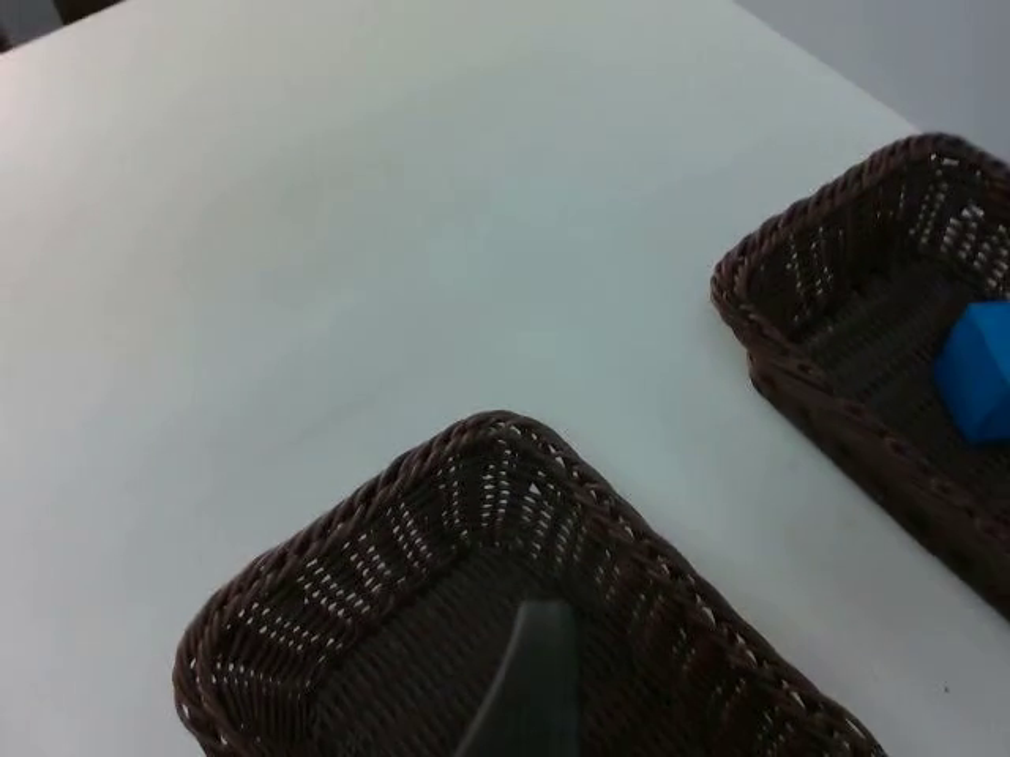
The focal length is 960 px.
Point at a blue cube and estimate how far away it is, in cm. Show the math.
Location: (972, 363)
Edge pixels: (972, 305), (972, 443)
Span in pixels = 443 − 305 = 138 px
Physical span ≈ 6.9 cm
Depth = focal length × physical span ÷ span in pixels = 960 × 6.9 ÷ 138 = 48.0 cm
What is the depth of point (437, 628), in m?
0.439
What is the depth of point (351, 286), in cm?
56.0
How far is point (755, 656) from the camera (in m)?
0.384
